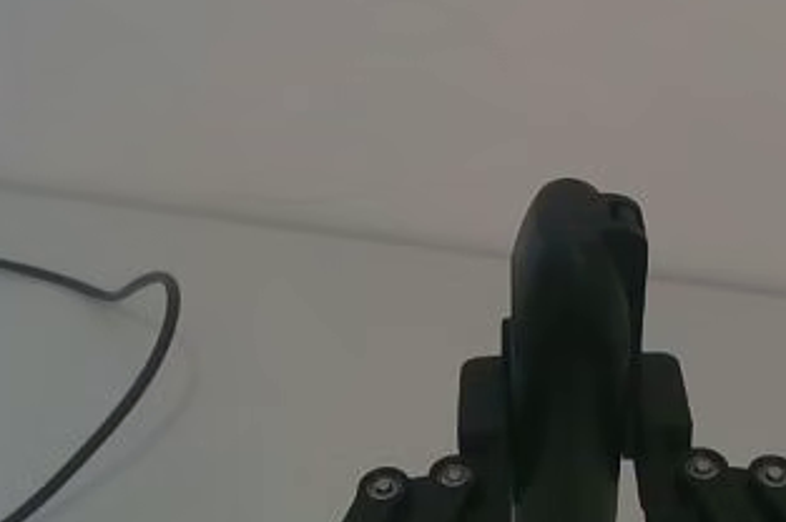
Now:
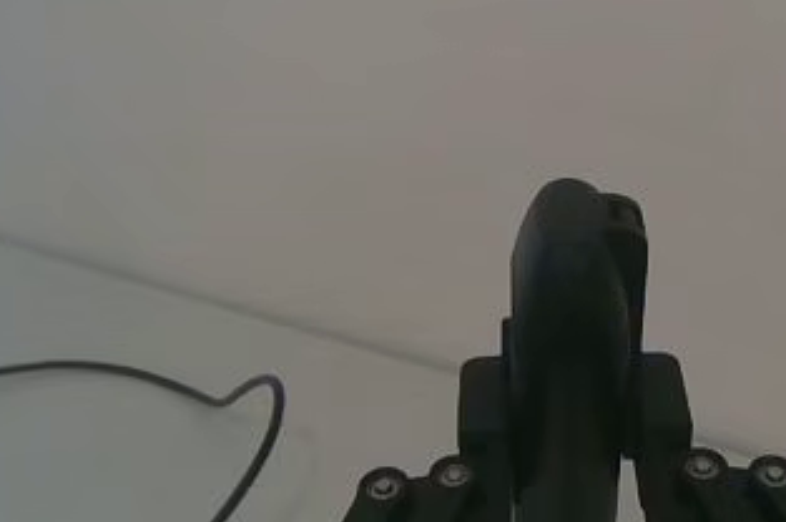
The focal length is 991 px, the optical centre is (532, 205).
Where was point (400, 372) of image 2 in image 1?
[320, 243]
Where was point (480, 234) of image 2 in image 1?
[409, 79]
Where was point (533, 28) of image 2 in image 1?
out of view
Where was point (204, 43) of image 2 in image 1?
out of view
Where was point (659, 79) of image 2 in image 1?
out of view
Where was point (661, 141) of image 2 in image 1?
out of view
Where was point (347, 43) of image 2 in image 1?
out of view
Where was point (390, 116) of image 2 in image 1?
out of view
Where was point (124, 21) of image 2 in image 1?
out of view
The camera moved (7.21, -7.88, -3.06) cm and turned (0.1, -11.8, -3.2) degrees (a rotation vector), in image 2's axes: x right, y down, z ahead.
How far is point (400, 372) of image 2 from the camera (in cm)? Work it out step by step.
Match in image 1: (320, 243)
Lens distortion: small
Without the rotation = (320, 243) rotated by (-0.1, 11.8, 3.2) degrees = (525, 238)
Parallax in y = 238 − 372 = -134 px
Pixels from centre = 238 − 205 = 33 px
Depth = (focal length × move down − pixels from centre × move ahead) / parallax = (991 × (-7.88) − 33 × (-3.06)) / (-134) = (-7809.08 − (-100.98)) / (-134) = -7708.1 / (-134) = 57.5 cm
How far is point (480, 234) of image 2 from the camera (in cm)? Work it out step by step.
Match in image 1: (409, 79)
Lens distortion: small
Without the rotation = (409, 79) rotated by (-0.1, 11.8, 3.2) degrees = (621, 80)
Parallax in y = 80 − 234 = -154 px
Pixels from centre = 80 − 205 = -125 px
Depth = (focal length × move down − pixels from centre × move ahead) / parallax = (991 × (-7.88) − (-125) × (-3.06)) / (-154) = (-7809.08 − 382.5) / (-154) = -8191.58 / (-154) = 53.2 cm
